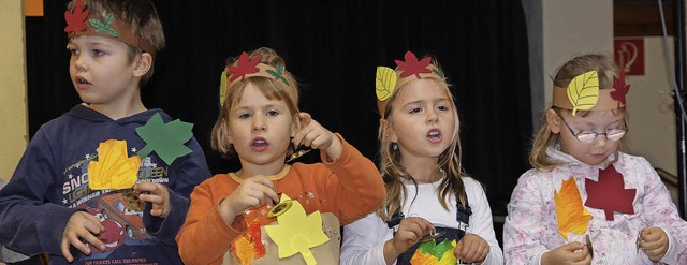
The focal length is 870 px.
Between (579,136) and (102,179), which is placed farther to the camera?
(579,136)

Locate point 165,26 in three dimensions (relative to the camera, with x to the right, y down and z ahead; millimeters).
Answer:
(-990, -592, 4863)

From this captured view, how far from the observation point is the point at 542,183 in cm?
267

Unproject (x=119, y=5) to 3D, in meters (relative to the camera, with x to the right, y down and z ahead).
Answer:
(-0.63, -0.36, 2.46)

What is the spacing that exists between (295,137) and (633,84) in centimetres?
621

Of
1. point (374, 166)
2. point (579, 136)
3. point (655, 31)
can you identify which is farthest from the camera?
point (655, 31)

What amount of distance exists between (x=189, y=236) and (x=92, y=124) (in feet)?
1.58

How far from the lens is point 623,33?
314 inches

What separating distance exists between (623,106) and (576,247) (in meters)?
0.51

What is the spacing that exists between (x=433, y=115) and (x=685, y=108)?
1.30m

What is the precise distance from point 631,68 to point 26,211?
652cm

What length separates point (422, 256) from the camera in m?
2.44

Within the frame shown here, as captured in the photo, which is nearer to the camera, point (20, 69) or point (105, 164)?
point (105, 164)

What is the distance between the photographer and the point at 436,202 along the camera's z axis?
2525 millimetres

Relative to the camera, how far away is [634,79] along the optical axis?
25.2ft

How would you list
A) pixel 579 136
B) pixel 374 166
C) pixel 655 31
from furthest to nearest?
pixel 655 31, pixel 579 136, pixel 374 166

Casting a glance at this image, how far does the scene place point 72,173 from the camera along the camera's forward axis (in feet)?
7.66

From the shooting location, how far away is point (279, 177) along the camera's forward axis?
2326mm

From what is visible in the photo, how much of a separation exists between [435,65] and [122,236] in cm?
108

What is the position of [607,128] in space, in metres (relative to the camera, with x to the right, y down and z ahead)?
(0.80, -0.01, 2.64)

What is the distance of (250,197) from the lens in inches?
78.8

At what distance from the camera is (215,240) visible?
6.83 ft
